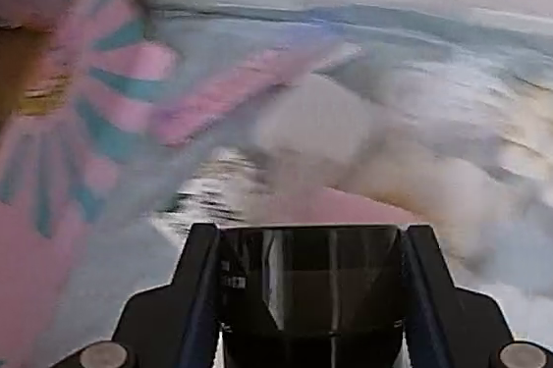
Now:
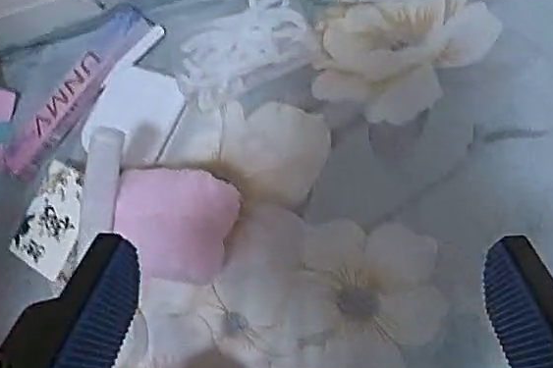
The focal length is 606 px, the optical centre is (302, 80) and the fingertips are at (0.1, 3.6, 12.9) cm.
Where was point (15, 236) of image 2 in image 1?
[160, 210]
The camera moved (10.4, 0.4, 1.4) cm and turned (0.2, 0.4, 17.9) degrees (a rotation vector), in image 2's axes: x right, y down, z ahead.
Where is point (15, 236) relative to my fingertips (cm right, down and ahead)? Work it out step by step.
Match in image 1: (160, 210)
Lens distortion: too large to triangulate
Depth by eye ≈ 30.1 cm
Right of the camera ≈ -16.0 cm
Down from the camera ≈ 8.7 cm
From the fingertips = (right, down, depth) − fingertips = (-16.0, 8.7, 30.1) − (0.1, 3.6, 12.9) = (-16.1, 5.1, 17.2) cm
Between the fingers? no
